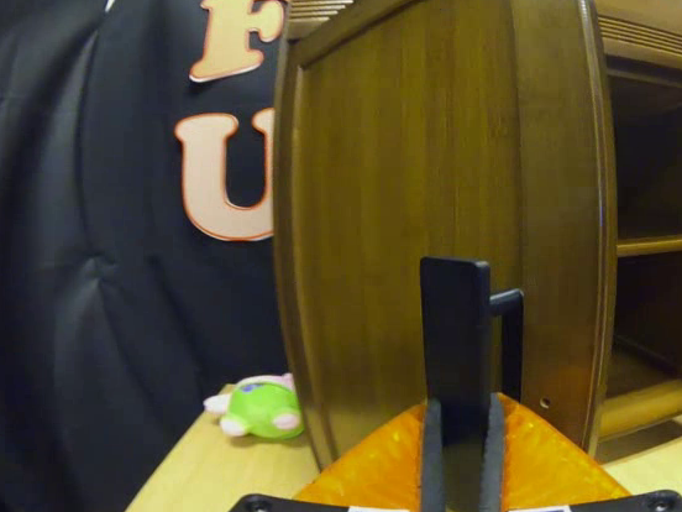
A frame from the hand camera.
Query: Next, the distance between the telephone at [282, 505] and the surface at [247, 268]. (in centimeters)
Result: No telephone visible
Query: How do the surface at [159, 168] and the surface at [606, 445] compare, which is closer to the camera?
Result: The surface at [606, 445]
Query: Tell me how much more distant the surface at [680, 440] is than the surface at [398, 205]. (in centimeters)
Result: Approx. 14.4cm
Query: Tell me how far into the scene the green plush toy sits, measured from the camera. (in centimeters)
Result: Approx. 58.4cm
